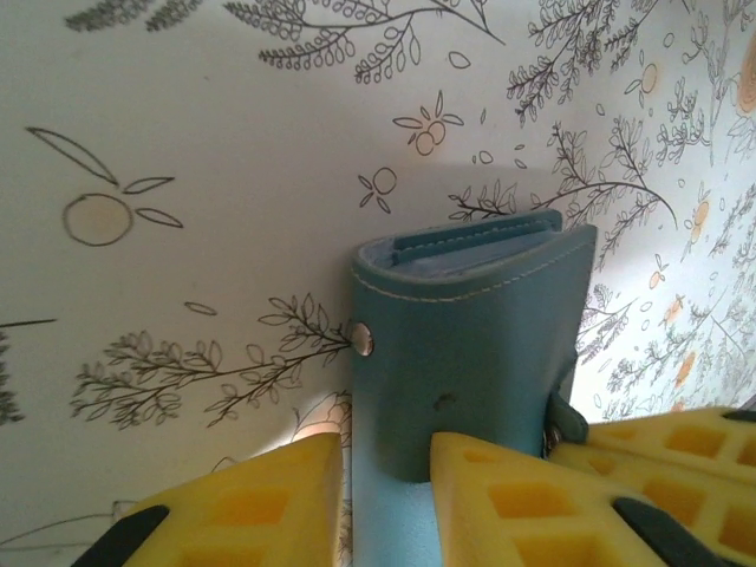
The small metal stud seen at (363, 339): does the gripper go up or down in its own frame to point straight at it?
Up

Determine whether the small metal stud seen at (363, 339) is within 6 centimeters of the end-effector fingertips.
Yep

